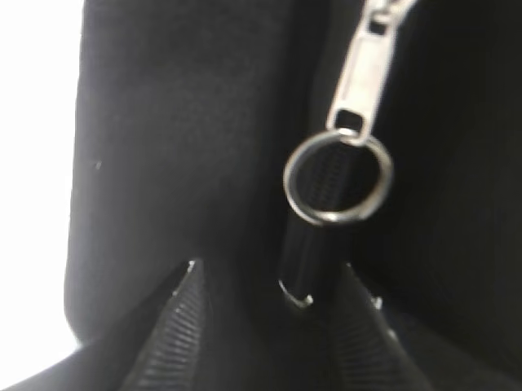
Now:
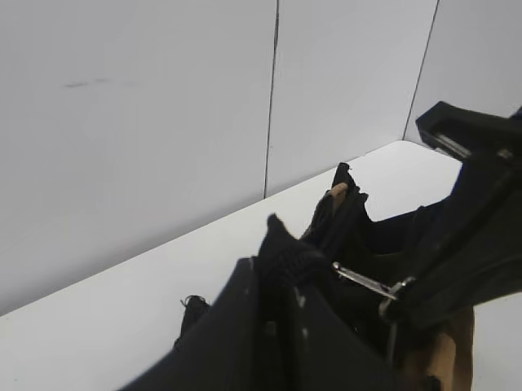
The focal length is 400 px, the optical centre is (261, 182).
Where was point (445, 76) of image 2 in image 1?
out of view
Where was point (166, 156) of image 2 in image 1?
out of view
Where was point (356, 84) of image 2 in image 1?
out of view
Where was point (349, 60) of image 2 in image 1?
out of view
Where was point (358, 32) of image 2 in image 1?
out of view
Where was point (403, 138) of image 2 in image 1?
out of view
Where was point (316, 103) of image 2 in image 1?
out of view
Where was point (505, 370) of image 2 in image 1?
out of view
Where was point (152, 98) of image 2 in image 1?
out of view
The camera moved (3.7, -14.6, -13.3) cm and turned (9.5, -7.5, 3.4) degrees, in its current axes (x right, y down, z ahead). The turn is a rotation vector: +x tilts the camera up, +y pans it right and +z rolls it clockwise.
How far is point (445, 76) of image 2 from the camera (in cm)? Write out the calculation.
Match in image 1: out of view, so can't triangulate
Depth: about 72.7 cm
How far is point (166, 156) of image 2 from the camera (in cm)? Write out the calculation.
Match in image 1: out of view, so can't triangulate
Depth: about 44.9 cm
